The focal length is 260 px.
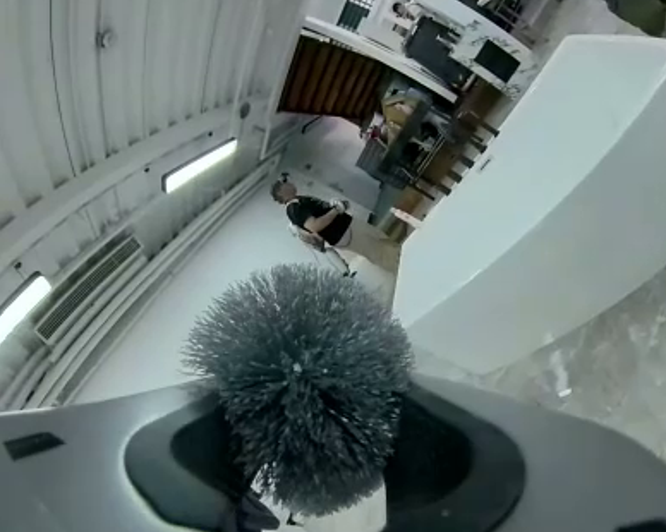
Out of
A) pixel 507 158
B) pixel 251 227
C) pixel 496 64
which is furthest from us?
pixel 251 227

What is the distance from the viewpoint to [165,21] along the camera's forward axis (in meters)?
1.208

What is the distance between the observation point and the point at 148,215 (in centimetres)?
234.4

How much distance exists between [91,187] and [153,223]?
1.175 meters

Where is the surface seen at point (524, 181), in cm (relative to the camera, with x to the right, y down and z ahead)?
(69.1, -29.0, 78.1)

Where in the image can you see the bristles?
(299, 392)

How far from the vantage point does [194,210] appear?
3.209 m

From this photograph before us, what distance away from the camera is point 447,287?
0.989 meters

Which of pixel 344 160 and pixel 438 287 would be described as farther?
pixel 344 160

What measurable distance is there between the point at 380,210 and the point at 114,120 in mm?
3995

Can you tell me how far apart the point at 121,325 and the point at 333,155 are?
172.83 inches

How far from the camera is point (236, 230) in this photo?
3608 millimetres

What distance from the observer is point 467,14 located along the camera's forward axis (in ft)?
6.069

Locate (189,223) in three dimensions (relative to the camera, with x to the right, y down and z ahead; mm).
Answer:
(-1768, -494, 2918)

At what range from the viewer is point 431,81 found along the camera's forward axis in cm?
274.6

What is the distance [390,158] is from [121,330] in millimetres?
3684

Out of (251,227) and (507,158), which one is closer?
(507,158)

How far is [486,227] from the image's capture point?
906 millimetres
